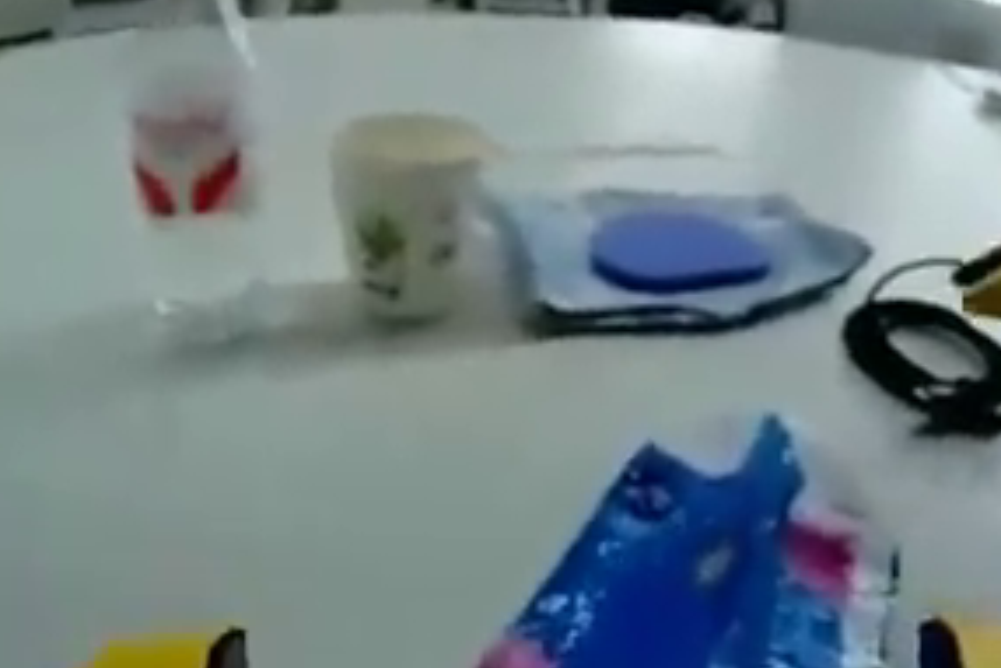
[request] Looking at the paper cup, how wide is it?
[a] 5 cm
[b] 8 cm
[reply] a
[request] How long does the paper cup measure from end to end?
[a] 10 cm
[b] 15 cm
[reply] a
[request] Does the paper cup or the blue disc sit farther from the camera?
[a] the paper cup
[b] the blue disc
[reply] b
